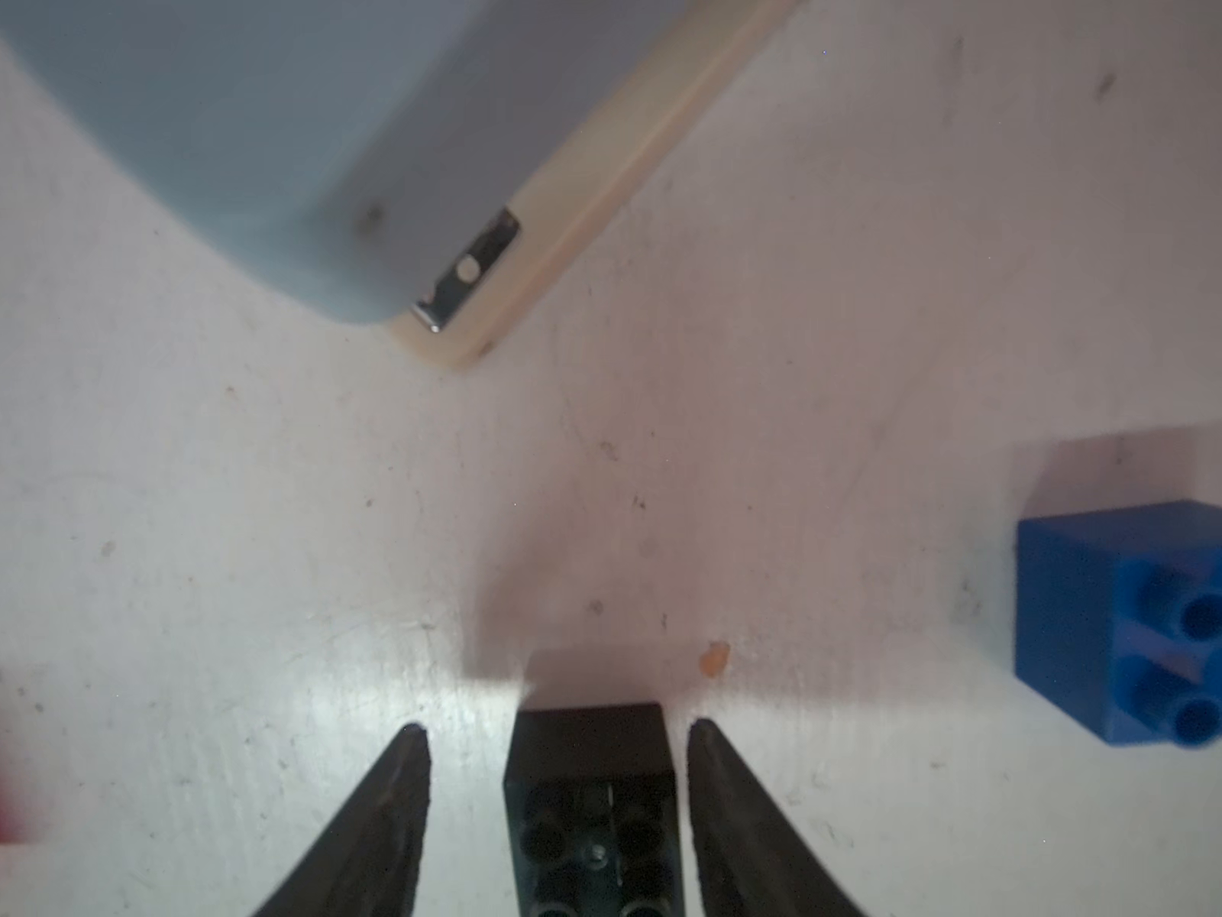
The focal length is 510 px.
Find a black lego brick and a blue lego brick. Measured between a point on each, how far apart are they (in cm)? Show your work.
Black lego brick: at (592, 786), depth ≈ 9.5 cm
Blue lego brick: at (1162, 628), depth ≈ 8.5 cm
Difference across the image ≈ 9.9 cm
Depth difference = 9.5 - 8.5 = 1.0 cm
Distance = sqrt(difference across the image^2 + depth difference^2) = sqrt(9.9^2 + 1.0^2) = 10.0 cm
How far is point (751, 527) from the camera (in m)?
0.106
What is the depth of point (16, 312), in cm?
10.5
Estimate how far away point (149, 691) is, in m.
0.119
